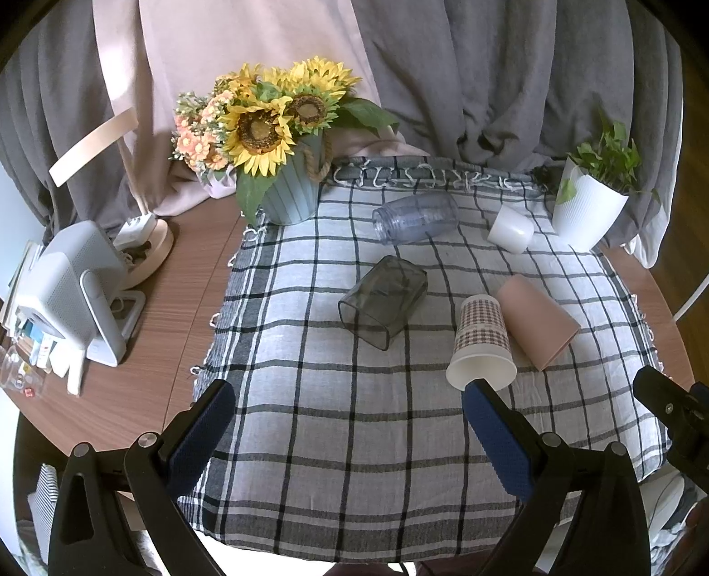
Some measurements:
**Question:** quick check: the spot at (x=222, y=335) or the checked cloth seen at (x=352, y=425) closer to cam?
a: the checked cloth seen at (x=352, y=425)
b: the spot at (x=222, y=335)
**Answer:** a

**Question:** Identify whichever of the white cup seen at (x=510, y=229) and the pink cup seen at (x=538, y=321) lies farther from the camera.
a: the white cup
b: the pink cup
**Answer:** a

**Question:** Which is farther out, the spot at (x=472, y=223) or the spot at (x=177, y=302)?
a: the spot at (x=472, y=223)
b: the spot at (x=177, y=302)
**Answer:** a

**Question:** what is distance of the wooden table seen at (x=171, y=312) to the camera
a: 0.365 metres
b: 1.434 metres
c: 0.724 metres
**Answer:** a

**Question:** closer one? the smoky square cup seen at (x=382, y=300) / the spot at (x=449, y=379)
a: the spot at (x=449, y=379)
b: the smoky square cup seen at (x=382, y=300)
**Answer:** a

**Question:** Estimate, in the real 3D scene, the distance from the spot at (x=423, y=157) to the pink cup seen at (x=538, y=321).
a: 0.230 metres
b: 0.402 metres
**Answer:** b

**Question:** Distance of the sunflower pot seen at (x=288, y=189) from the lens?
a: 0.402 metres
b: 0.113 metres
c: 0.213 metres
d: 0.060 metres
**Answer:** a

**Question:** What's the range from the camera to the checked paper cup seen at (x=482, y=341)?
a: 0.242 metres
b: 0.381 metres
c: 0.602 metres
d: 0.950 metres
**Answer:** a

